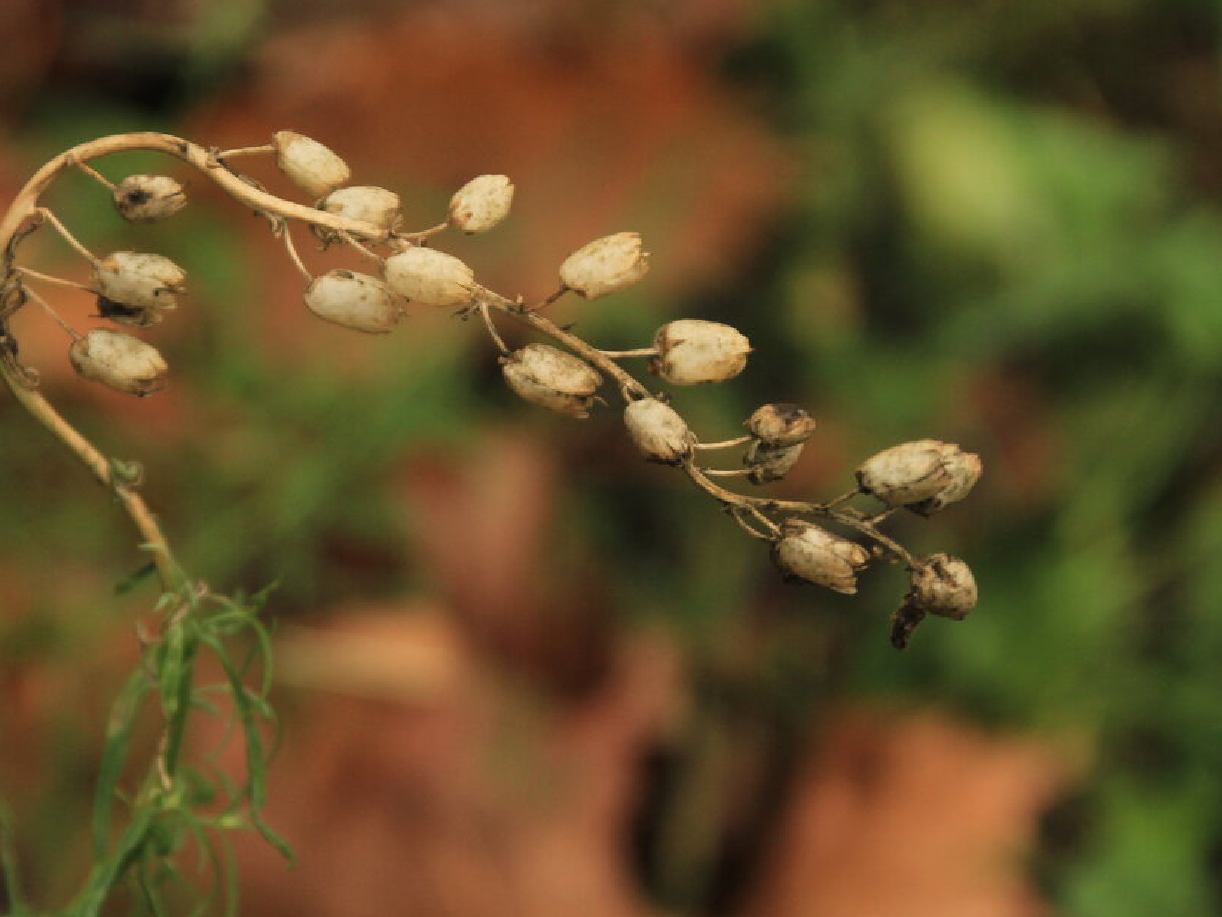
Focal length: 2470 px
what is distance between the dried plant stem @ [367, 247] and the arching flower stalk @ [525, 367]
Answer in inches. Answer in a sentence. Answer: The dried plant stem @ [367, 247] and the arching flower stalk @ [525, 367] sit about 0.6 in from each other.
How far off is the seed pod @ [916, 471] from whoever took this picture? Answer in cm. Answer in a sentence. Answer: Measured from the camera, the seed pod @ [916, 471] is 18.2 cm away.
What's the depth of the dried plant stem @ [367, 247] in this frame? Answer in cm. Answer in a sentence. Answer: The z-distance from the camera to the dried plant stem @ [367, 247] is 18.2 cm.
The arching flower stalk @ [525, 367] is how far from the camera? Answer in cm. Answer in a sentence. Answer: The arching flower stalk @ [525, 367] sits 17.8 cm from the camera.
